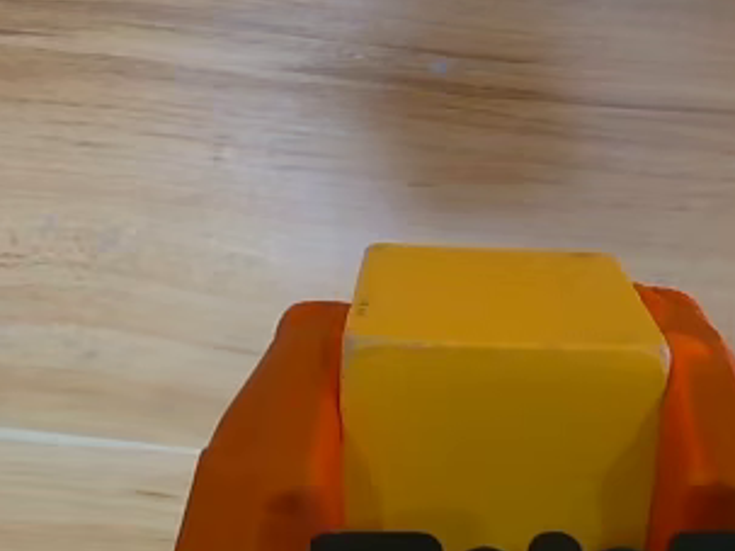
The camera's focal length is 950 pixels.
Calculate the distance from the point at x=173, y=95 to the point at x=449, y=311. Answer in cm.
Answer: They're about 10.8 cm apart.
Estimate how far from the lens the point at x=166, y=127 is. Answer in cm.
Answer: 20.7 cm, roughly.
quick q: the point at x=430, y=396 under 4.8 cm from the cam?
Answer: no
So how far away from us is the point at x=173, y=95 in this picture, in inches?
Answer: 8.0 in or so.
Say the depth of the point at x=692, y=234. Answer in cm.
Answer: Looks like 20.7 cm.
